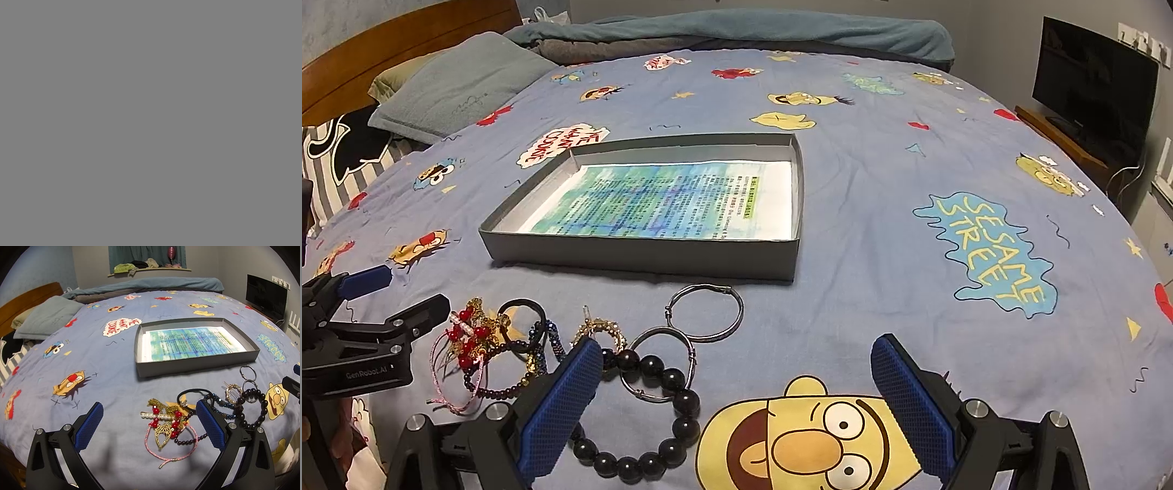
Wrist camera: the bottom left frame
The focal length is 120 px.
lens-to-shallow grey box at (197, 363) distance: 19.7 centimetres.
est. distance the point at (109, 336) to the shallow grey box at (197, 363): 29.4 centimetres.
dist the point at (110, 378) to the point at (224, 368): 24.1 centimetres.
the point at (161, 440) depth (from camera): 14.2 centimetres.
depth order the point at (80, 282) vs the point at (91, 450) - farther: The point at (80, 282).
